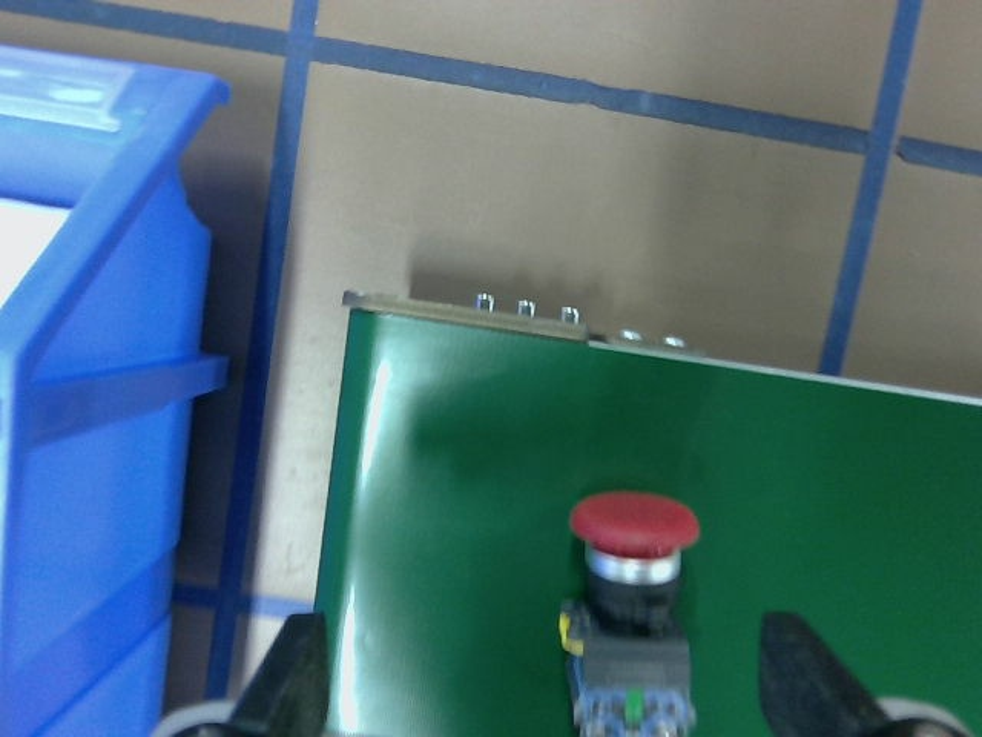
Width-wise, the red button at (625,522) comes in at 2.1 centimetres.
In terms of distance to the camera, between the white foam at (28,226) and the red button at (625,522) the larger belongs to the white foam.
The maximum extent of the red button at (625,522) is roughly 4.2 centimetres.
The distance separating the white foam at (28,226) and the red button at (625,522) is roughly 24.6 centimetres.
